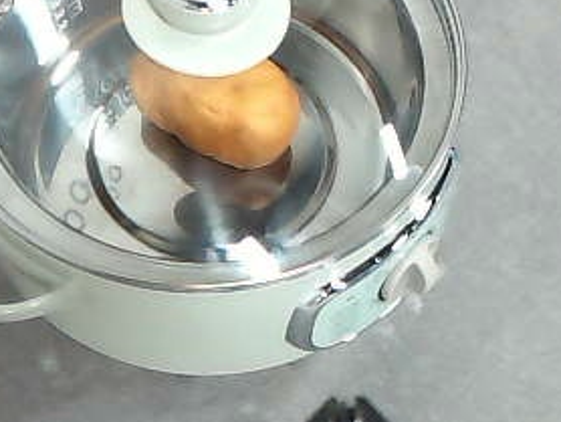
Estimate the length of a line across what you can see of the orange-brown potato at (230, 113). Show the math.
Real size ≈ 8.4 cm
Endpoints: (143, 111), (300, 116)
Size in pixels = √((300 − 143)² + (116 − 111)²) = 157 px
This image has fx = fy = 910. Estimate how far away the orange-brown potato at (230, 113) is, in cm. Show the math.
Depth = focal length × real size ÷ size in pixels = 910 × 8.4 ÷ 157 = 48.7 cm
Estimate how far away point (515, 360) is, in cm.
51.5
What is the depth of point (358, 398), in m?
0.496
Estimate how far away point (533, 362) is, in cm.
51.5
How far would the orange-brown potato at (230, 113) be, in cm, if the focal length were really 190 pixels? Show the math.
Depth = focal length × real size ÷ size in pixels = 190 × 8.4 ÷ 157 = 10.2 cm
